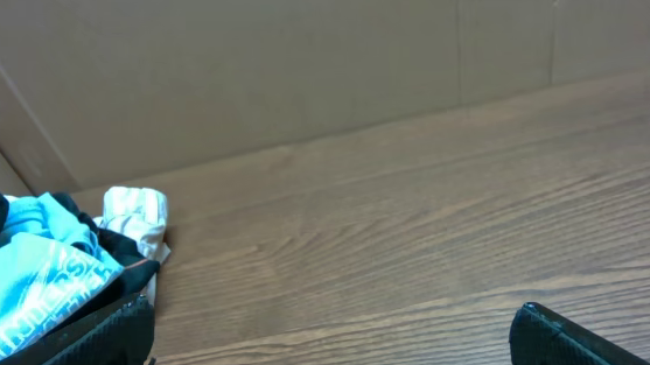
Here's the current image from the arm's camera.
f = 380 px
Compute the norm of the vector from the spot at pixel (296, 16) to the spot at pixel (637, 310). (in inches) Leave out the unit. 19.5
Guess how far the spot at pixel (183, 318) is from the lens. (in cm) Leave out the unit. 33.9
